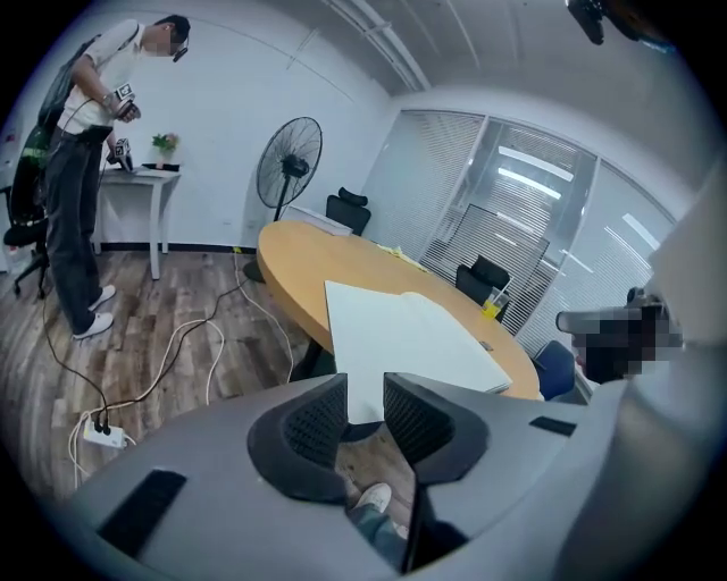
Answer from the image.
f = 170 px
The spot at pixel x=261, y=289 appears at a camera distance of 1.29 m.
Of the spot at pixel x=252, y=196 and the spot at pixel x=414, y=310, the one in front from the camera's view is the spot at pixel x=414, y=310.
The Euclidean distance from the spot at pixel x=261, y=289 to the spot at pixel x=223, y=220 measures 0.87 m.
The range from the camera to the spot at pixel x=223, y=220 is 1.34 m.
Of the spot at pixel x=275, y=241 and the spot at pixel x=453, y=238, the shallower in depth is the spot at pixel x=275, y=241.
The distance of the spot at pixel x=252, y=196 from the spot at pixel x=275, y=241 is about 1.63 m.
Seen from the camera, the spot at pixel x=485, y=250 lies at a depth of 1.22 m.
